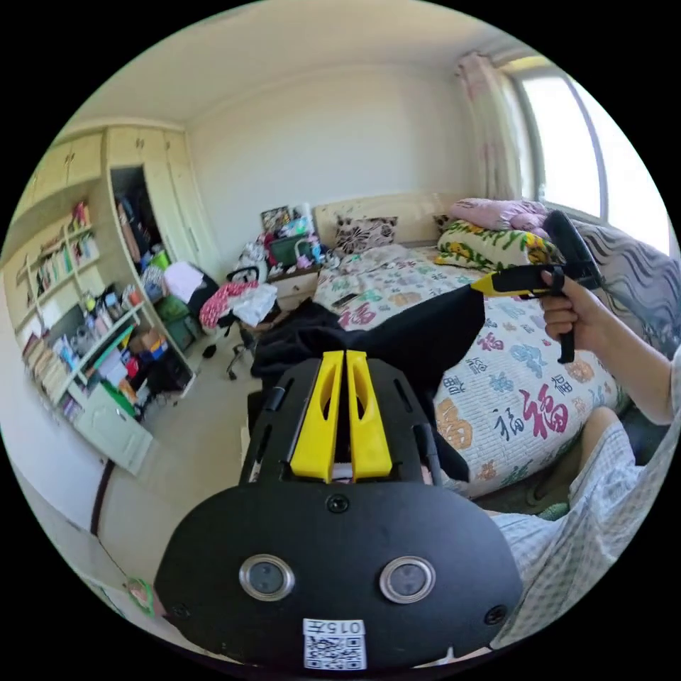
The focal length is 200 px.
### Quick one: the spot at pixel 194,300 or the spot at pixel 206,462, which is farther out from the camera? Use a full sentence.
Of the spot at pixel 206,462 and the spot at pixel 194,300, the more distant from the viewpoint is the spot at pixel 194,300.

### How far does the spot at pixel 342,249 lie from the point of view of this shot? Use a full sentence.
From the viewpoint of this photo, the spot at pixel 342,249 is 2.00 m away.

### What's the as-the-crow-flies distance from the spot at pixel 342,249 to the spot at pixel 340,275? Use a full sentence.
The Euclidean distance from the spot at pixel 342,249 to the spot at pixel 340,275 measures 0.52 m.

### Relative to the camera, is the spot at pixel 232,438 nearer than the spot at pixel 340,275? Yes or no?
Yes

